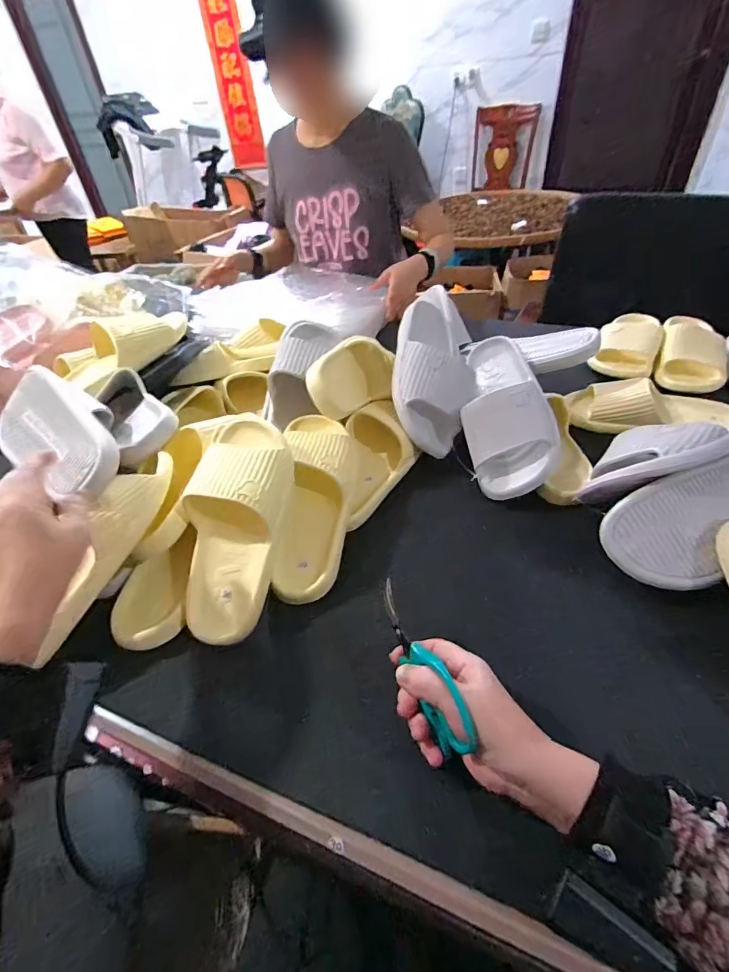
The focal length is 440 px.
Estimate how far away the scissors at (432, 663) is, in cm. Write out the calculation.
Edges: (386, 578), (465, 755)
Actual size across the line of sight ≈ 16.2 cm
Size in the image = √((465 − 386)² + (755 − 578)²) = 194 px
Depth = focal length × actual size / size in the image = 440 × 16.2 / 194 = 36.7 cm
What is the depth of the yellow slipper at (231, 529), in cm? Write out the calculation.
Edges: (254, 415), (202, 642)
Actual size across the line of sight ≈ 24.5 cm
Size in the image = √((254 − 202)² + (642 − 415)²) = 233 px
Depth = focal length × actual size / size in the image = 440 × 24.5 / 233 = 46.3 cm
